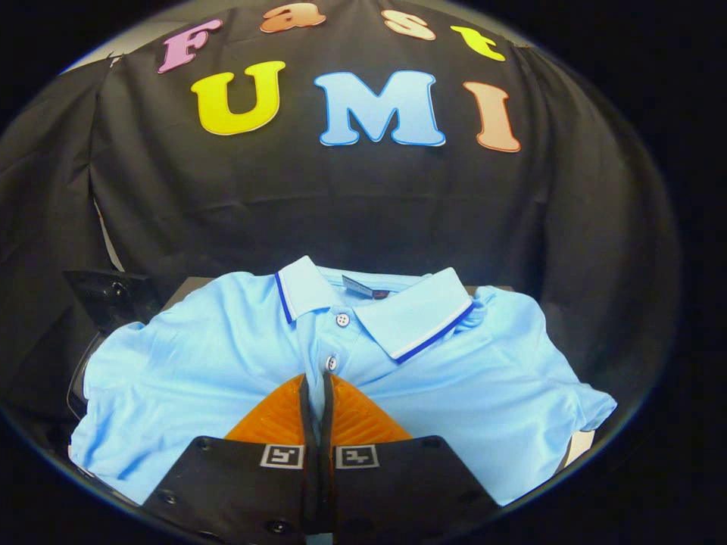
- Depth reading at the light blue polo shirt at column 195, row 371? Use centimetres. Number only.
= 12.6
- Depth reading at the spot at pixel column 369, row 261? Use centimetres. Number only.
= 85.0
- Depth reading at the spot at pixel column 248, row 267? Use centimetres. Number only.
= 84.4
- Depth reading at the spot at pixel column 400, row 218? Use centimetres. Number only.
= 75.7
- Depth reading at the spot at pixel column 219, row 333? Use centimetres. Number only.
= 15.8
